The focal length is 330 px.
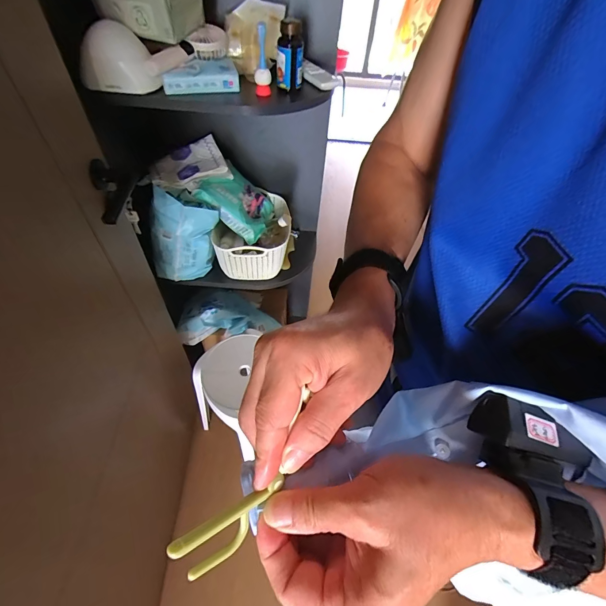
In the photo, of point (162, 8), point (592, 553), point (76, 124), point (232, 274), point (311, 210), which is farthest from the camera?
point (311, 210)

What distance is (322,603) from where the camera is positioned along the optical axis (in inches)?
6.57

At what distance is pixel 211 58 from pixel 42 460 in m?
0.925

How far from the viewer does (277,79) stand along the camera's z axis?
2.208 ft

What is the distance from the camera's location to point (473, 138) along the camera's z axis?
219 millimetres

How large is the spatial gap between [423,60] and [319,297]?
949 millimetres

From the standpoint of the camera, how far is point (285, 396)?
7.44 inches

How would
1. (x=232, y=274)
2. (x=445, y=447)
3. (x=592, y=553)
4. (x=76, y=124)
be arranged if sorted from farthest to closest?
(x=232, y=274)
(x=76, y=124)
(x=445, y=447)
(x=592, y=553)

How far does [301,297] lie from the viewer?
56.62 inches

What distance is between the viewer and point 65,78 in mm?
568

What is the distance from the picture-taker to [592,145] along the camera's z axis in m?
0.170

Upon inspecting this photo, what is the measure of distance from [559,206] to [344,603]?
24.4 cm

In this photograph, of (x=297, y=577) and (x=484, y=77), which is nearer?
(x=297, y=577)

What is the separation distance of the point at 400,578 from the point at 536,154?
9.46 inches

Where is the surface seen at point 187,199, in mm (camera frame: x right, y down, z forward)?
(-317, -284, 898)

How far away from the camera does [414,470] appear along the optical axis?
18.1cm

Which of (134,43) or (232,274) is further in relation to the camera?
(232,274)

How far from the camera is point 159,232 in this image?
0.897 meters

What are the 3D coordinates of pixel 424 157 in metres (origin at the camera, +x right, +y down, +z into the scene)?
(0.120, -0.144, 0.324)

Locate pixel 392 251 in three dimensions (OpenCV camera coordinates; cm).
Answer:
(8.0, -4.6, 29.3)

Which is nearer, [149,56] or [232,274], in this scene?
[149,56]

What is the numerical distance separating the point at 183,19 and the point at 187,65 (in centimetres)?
6.9

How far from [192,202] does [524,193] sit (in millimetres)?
856
